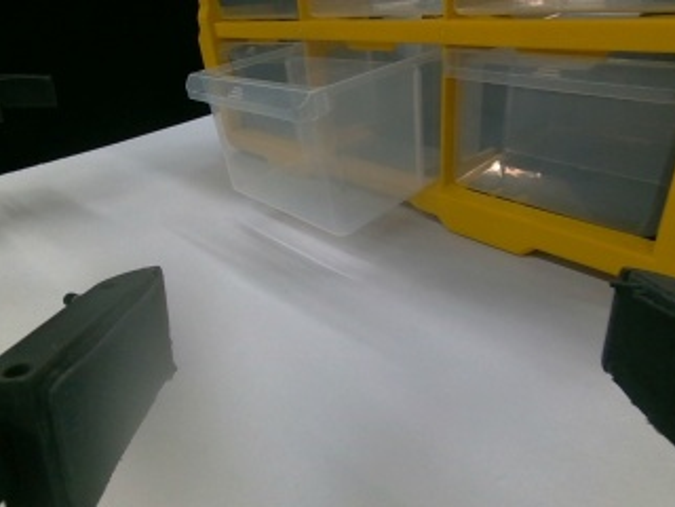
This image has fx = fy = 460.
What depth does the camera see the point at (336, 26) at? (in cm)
That's 29.2cm.

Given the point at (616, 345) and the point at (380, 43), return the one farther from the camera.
The point at (380, 43) is the farther one.

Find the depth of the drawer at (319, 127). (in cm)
About 21.7cm from the camera.

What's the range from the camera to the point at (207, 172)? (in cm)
Estimated at 42.4cm.

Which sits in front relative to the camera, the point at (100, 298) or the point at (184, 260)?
Looks like the point at (100, 298).

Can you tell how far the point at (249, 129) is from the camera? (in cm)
Approximately 26.8cm.

